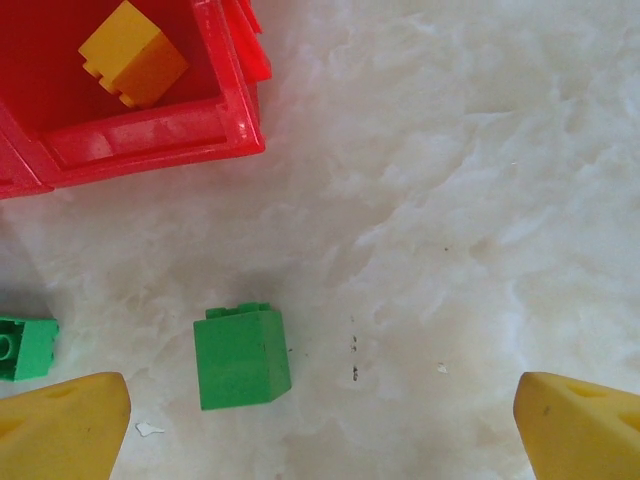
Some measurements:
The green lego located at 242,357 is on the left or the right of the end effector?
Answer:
left
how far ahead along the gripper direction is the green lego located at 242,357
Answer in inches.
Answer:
2.4 inches
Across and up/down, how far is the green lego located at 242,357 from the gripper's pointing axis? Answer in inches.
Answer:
left by 1.3 inches and down by 1.7 inches
